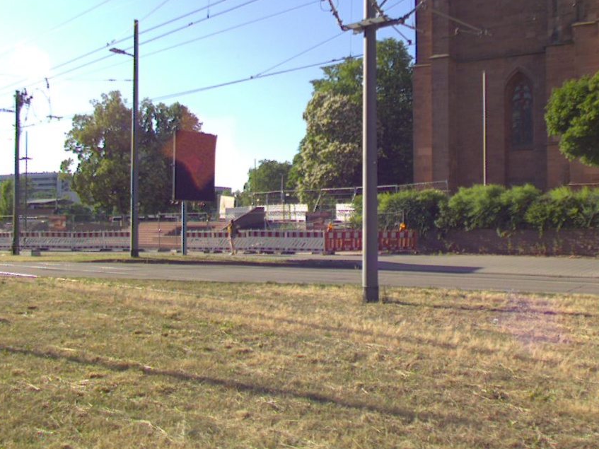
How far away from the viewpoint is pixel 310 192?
213 ft

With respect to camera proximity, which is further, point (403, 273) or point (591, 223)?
point (591, 223)

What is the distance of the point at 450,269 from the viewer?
26577 mm

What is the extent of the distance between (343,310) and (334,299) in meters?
2.39

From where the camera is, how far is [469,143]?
4516 centimetres

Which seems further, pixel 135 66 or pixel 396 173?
pixel 396 173

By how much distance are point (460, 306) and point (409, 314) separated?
1.73 m

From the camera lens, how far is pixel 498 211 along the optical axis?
30543mm

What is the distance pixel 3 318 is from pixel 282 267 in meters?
16.5

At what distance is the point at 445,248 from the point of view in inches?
1267

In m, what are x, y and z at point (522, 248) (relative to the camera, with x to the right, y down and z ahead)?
(9.31, 0.97, 29.91)

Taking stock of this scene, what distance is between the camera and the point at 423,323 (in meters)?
10.8

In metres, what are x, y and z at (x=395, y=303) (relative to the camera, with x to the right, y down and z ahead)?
(1.84, 1.48, 13.73)

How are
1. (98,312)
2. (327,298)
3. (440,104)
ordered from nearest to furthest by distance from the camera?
1. (98,312)
2. (327,298)
3. (440,104)

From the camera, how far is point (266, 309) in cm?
1282

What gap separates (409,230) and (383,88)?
35653mm

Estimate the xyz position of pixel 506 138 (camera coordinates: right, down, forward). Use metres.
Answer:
(12.96, -5.29, 44.59)

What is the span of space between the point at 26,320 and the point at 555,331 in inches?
317

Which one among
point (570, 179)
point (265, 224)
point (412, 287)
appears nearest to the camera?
point (412, 287)

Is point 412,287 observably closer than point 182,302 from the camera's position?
No

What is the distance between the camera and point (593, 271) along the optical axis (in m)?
23.9

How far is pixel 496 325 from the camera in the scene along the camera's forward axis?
10.5 metres

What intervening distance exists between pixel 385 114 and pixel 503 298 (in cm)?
5824
